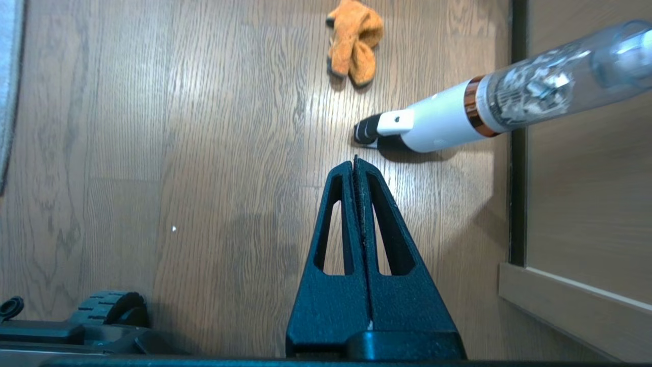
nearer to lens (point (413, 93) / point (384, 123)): point (384, 123)
